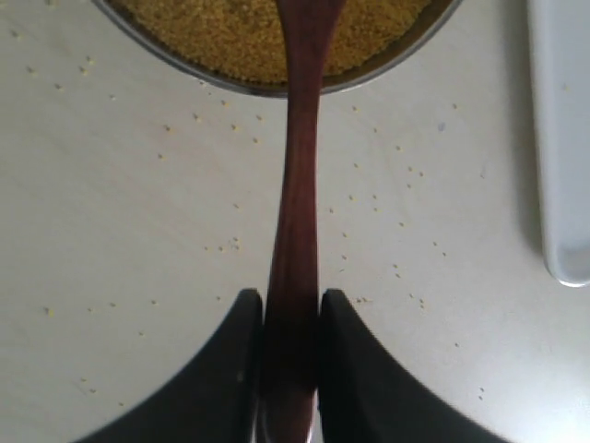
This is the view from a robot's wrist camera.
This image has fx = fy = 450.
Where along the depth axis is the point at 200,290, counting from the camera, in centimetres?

Roughly 23.5 cm from the viewpoint.

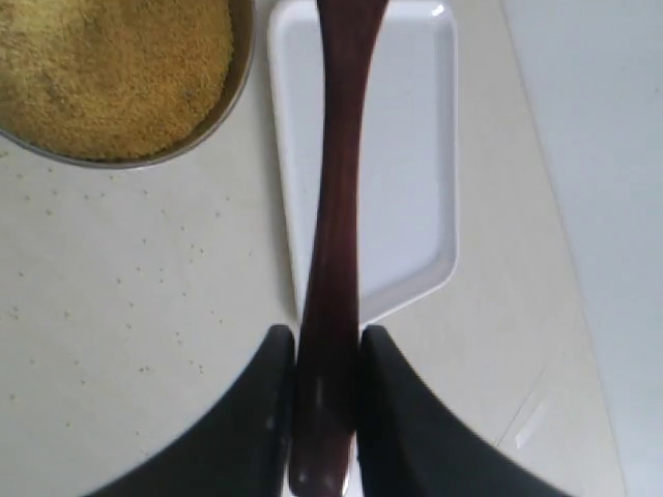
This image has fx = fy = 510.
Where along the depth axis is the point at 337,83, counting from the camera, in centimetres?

Roughly 10.9 cm from the viewpoint.

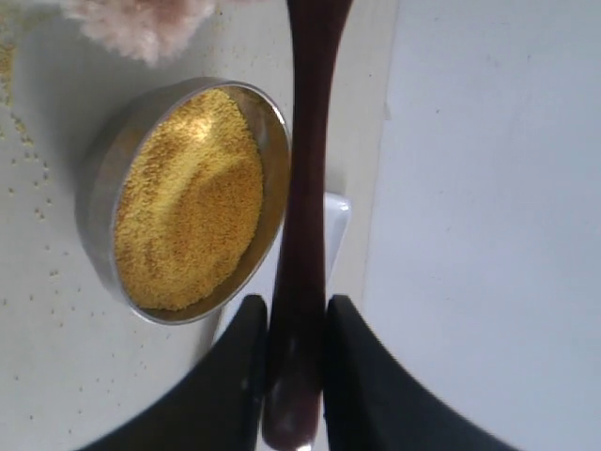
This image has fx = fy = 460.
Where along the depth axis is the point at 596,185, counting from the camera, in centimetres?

Roughly 45.7 cm from the viewpoint.

